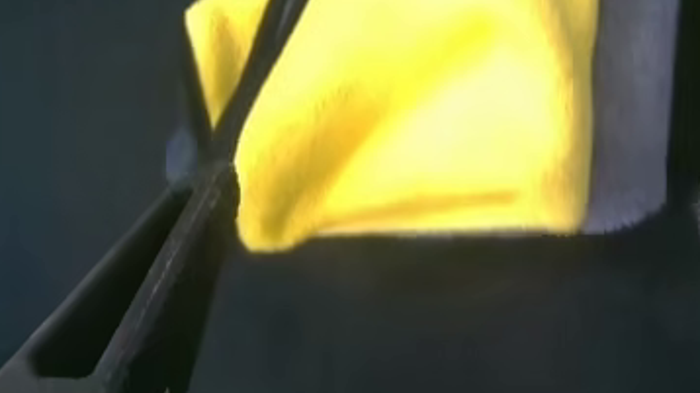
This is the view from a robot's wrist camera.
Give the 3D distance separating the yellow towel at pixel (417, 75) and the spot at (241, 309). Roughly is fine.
About 0.20 m.
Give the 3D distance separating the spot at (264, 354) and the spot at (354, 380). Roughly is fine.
About 0.06 m.
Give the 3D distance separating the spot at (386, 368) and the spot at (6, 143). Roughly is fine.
About 0.31 m.
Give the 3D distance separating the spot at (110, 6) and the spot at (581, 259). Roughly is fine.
About 0.31 m.
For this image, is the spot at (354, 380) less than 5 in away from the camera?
No.
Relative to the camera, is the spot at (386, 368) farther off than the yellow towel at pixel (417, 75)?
Yes.
